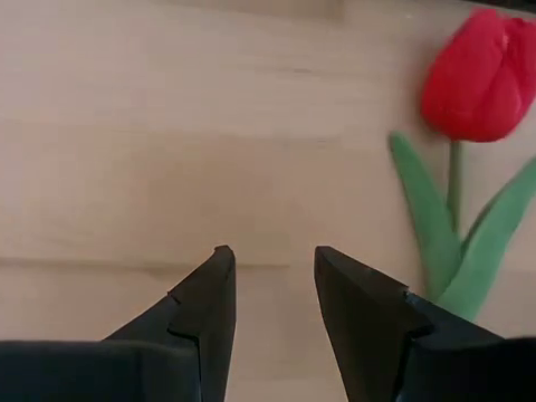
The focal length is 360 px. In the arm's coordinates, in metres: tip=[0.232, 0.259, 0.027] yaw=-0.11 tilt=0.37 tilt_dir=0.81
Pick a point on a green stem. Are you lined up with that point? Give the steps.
Green stem: pixel (456, 145)
Spot straight below the gripper: (254, 254)
Error right in the image ≈ 0.079 m
Error up in the image ≈ 0.040 m
Image right, in the arm's axes = (cos(yaw), sin(yaw)) = (cos(-0.11), sin(-0.11)) = (0.994, -0.110)
Image up, in the arm's axes = (-sin(yaw), cos(yaw)) = (0.110, 0.994)
Move = error right × image right + error up × image up = 0.079 × (0.994, -0.110) + 0.040 × (0.110, 0.994) = (0.083, 0.031) m
Goal = tip + move = (0.232, 0.259) + (0.083, 0.031) = (0.315, 0.290) m
Distance to move = √(0.083² + 0.031²) = 0.089 m
Lined up (within 0.02 m)? 0.089 ≥ 0.02, so no
